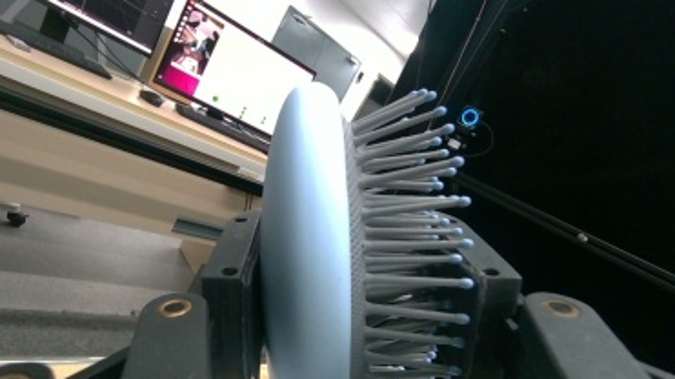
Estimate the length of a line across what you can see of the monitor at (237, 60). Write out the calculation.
Physical size ≈ 33.9 cm
Edge pixels: (213, 108), (252, 34)
Size in the image = √((252 - 213)² + (108 - 34)²) = 84 px
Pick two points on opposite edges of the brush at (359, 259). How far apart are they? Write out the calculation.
Physical size ≈ 4.3 cm
Edge pixels: (261, 261), (461, 258)
Size in the image = √((461 - 261)² + (261 - 258)²) = 200 px
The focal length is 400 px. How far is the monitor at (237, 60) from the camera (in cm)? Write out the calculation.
Depth = focal length · physical size / size in the image = 400 · 33.9 / 84 = 161.4 cm
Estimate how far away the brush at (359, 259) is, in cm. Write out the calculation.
Depth = focal length · physical size / size in the image = 400 · 4.3 / 200 = 8.6 cm
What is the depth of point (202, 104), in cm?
165.3
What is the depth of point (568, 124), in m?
1.20
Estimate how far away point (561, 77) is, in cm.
123.1
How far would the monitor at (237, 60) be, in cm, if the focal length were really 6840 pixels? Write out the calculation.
Depth = focal length · physical size / size in the image = 6840 · 33.9 / 84 = 2760.4 cm
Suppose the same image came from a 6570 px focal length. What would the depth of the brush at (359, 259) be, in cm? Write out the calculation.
Depth = focal length · physical size / size in the image = 6570 · 4.3 / 200 = 141.3 cm
